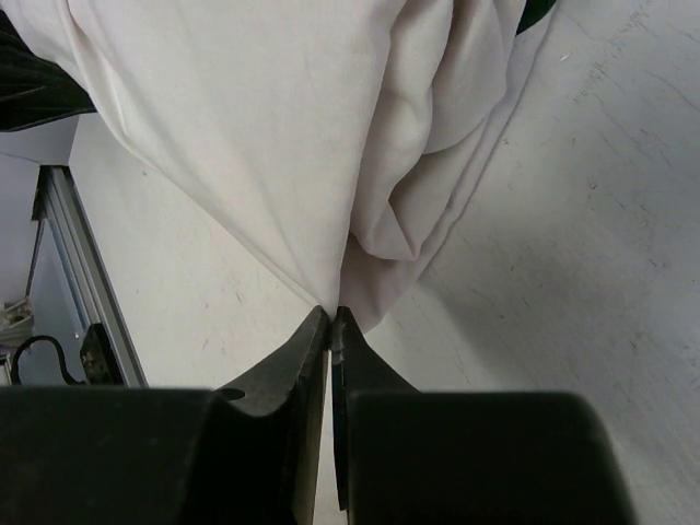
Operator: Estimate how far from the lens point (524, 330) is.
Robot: 6.0 in
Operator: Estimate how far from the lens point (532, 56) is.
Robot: 5.7 in
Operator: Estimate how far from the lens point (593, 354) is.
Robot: 5.5 in
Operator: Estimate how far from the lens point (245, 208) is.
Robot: 6.1 in
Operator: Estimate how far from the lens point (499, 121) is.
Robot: 6.0 in
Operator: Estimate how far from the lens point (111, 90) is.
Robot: 7.9 in
